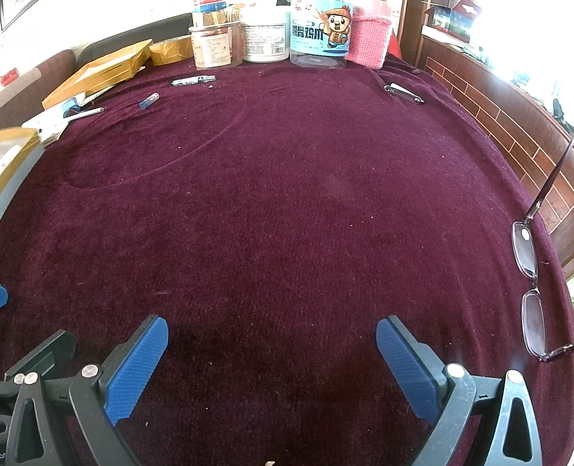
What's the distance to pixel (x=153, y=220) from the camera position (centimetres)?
Estimated at 14.5 centimetres.
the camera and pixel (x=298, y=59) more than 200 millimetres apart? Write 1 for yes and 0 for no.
1
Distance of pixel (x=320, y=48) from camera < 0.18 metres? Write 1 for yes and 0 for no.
0
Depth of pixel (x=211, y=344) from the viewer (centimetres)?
Roughly 10.3 centimetres from the viewpoint.
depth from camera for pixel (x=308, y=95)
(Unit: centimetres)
Roughly 25.9 centimetres.
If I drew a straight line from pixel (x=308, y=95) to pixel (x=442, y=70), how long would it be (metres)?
1.058 metres
